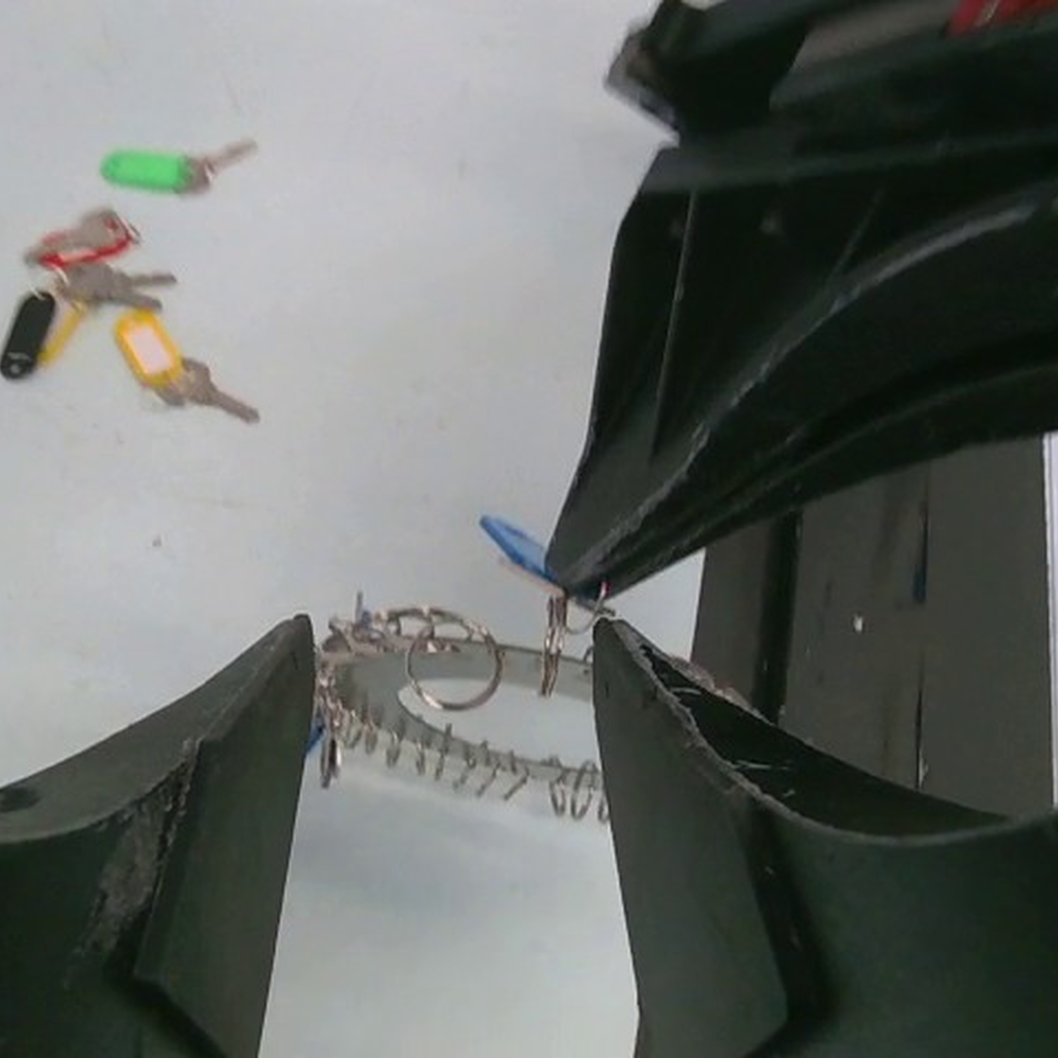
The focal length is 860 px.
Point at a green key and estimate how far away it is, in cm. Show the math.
Location: (155, 170)
Endpoints: (102, 175), (225, 166)
Size in pixels = sqrt((225 - 102)^2 + (175 - 166)^2) = 123 px
Real size: about 6.7 cm
Depth = focal length * real size / size in pixels = 860 * 6.7 / 123 = 46.8 cm
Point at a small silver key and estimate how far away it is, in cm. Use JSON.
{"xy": [195, 386], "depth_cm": 42.2}
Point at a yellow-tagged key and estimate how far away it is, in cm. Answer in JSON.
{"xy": [146, 342], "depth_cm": 42.8}
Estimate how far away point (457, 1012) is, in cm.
32.8
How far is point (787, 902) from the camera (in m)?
0.062
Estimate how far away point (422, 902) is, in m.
0.342
